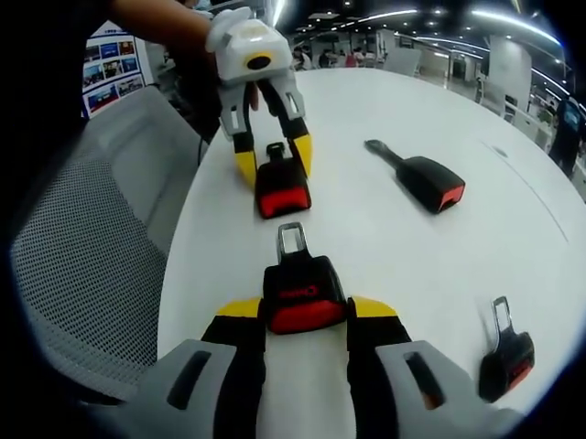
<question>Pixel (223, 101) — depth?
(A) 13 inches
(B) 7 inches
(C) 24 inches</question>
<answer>B</answer>
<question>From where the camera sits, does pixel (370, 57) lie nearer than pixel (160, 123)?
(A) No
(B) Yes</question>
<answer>A</answer>
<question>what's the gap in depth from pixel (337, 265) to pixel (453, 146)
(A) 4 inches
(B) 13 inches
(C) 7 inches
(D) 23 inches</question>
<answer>A</answer>
